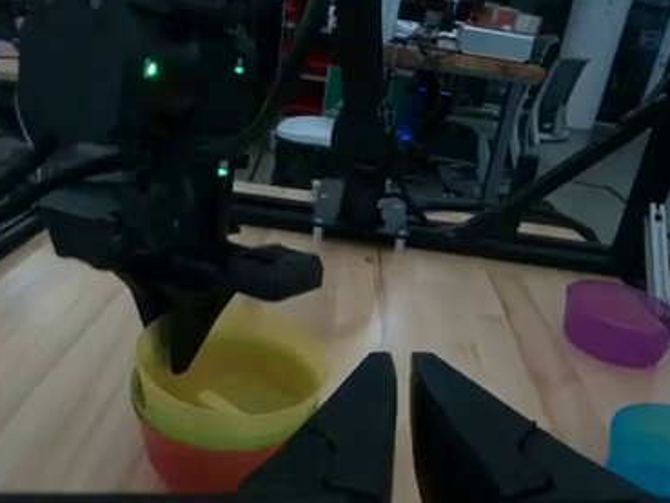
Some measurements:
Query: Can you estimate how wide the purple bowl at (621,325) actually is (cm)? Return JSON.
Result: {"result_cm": 10.5}
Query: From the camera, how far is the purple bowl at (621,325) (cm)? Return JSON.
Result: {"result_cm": 56.7}
